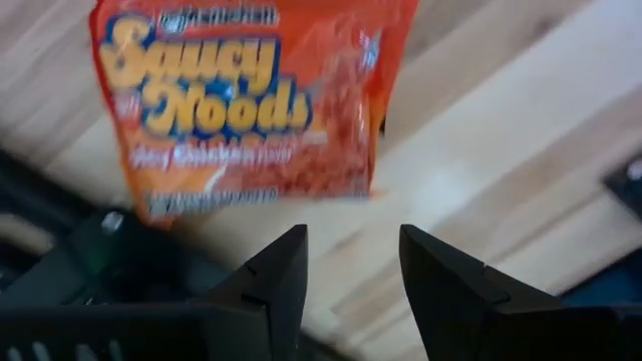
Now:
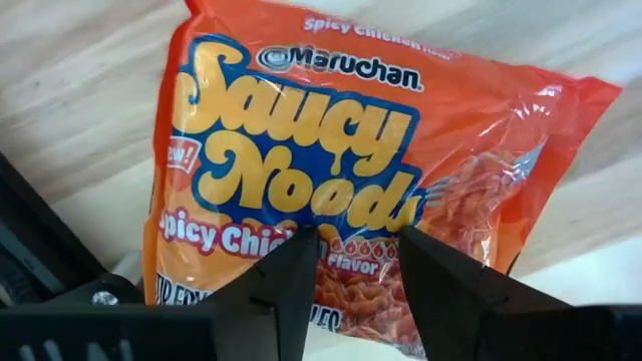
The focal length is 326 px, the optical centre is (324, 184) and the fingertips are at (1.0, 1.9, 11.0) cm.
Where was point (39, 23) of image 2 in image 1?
out of view
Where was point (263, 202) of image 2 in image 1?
[194, 126]
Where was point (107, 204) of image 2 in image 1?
[86, 156]
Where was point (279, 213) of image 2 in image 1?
[208, 131]
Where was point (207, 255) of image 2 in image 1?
[166, 172]
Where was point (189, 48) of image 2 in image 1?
[105, 27]
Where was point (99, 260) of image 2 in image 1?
[96, 200]
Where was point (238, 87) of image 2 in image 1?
[153, 49]
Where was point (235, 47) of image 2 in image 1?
[142, 20]
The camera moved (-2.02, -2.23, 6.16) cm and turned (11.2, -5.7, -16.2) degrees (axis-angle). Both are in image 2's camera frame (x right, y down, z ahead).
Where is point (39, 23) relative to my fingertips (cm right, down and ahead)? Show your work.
Match in image 1: out of view, so can't triangulate
Depth ≈ 11.1 cm
Right of the camera ≈ -9.8 cm
Down from the camera ≈ -5.6 cm
From the fingertips = (right, down, depth) - fingertips = (-9.8, -5.6, 11.1) - (1.0, 1.9, 11.0) = (-10.8, -7.5, 0.1) cm
Is that point where the fingertips would close? no
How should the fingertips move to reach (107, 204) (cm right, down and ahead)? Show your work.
Match in image 1: (86, 156)
Lens distortion: small
Without the rotation = (86, 156) rotated by (-11.2, 5.7, 16.2) degrees = (142, 163)
Parallax in y = 163 - 204 = -41 px
Pixels from centre = 163 - 184 = -21 px
Depth = (focal length · move down - pixels from centre · move ahead) / parallax = (326 · (-2.23) - (-21) · 6.16) / (-41) = (-726.98 - (-129.36)) / (-41) = -597.62 / (-41) = 14.6 cm
Right of the camera = (x - centre x) · depth / focal length = (107 - 324) · 14.6 / 326 = -9.7 cm
Down from the camera = (y - centre y) · depth / focal length = (204 - 184) · 14.6 / 326 = 0.9 cm
From the fingertips = (right, down, depth) - fingertips = (-9.7, 0.9, 14.6) - (1.0, 1.9, 11.0) = (-10.7, -1.0, 3.6) cm
Is that point where the fingertips would close? no
